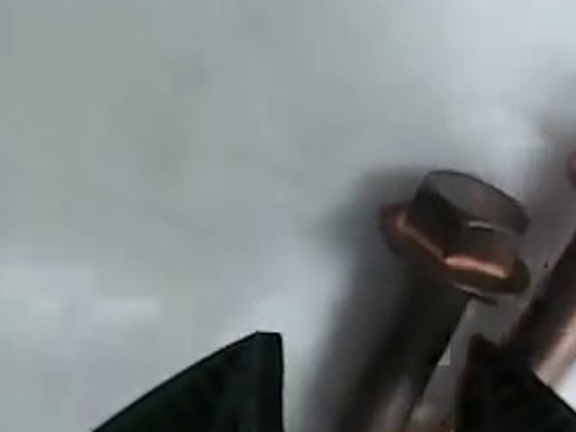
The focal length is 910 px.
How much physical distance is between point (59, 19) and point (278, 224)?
4.1 centimetres

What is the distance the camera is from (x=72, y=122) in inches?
5.16

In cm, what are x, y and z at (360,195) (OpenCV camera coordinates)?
(1.0, -0.3, 13.2)

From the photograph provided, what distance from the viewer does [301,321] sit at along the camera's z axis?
0.140 meters

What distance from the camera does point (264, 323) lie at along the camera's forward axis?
0.140 metres

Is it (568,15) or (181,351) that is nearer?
(568,15)

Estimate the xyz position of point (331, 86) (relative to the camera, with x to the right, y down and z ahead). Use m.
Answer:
(0.006, -0.018, 0.126)

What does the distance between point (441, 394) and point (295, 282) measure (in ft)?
0.101

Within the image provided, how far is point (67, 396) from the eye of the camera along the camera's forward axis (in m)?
0.148

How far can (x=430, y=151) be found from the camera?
0.128 m

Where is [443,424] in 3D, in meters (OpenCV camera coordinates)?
(0.025, 0.034, 0.146)

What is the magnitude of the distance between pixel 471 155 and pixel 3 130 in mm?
66

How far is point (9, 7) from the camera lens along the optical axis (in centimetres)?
12.6

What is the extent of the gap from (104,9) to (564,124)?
0.065 m

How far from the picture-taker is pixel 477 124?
0.127 metres

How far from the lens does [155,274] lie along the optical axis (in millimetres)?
139

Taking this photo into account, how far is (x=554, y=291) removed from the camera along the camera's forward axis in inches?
5.04

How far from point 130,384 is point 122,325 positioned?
11 millimetres

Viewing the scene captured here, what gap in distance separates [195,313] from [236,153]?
0.088 ft
